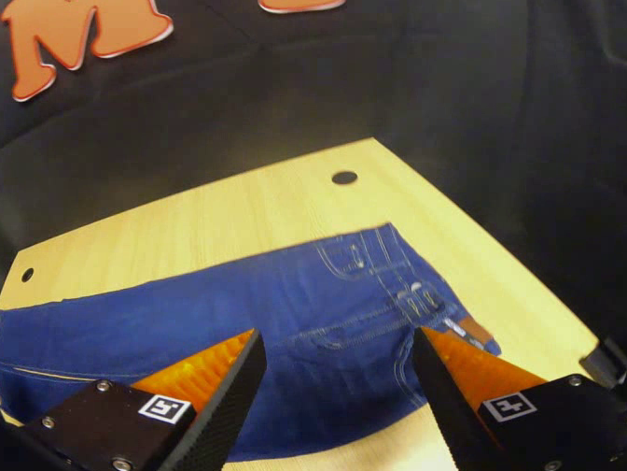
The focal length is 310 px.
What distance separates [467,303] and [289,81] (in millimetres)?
529

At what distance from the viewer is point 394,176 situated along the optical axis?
1.930 feet

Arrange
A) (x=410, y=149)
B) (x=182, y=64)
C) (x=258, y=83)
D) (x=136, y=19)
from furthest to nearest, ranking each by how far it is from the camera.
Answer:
1. (x=410, y=149)
2. (x=258, y=83)
3. (x=182, y=64)
4. (x=136, y=19)

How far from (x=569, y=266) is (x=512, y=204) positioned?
266 mm

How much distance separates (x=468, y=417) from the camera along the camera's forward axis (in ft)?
0.22

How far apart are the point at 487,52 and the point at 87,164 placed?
3.045ft

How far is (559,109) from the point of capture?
0.41 metres

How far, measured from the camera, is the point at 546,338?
265 millimetres

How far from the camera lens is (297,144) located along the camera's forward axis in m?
0.64

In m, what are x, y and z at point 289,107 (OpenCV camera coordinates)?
(-0.053, -0.294, 0.559)

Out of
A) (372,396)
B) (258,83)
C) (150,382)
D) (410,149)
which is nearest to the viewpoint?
(150,382)

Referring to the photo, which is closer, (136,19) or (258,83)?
(136,19)

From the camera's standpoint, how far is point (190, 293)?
403mm

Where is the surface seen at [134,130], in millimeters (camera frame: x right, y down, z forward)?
(-352, -218, 468)

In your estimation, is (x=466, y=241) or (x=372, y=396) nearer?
(x=372, y=396)

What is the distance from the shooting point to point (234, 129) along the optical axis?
555 mm

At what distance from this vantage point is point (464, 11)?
424mm

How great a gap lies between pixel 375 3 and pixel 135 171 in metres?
0.63

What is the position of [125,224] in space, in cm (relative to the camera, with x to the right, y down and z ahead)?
(-43.8, -1.7, 59.4)

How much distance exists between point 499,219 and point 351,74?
58.3 cm

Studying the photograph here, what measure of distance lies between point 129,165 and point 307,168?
0.40 meters

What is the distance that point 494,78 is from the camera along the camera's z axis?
49.5cm

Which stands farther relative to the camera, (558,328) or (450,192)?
(450,192)
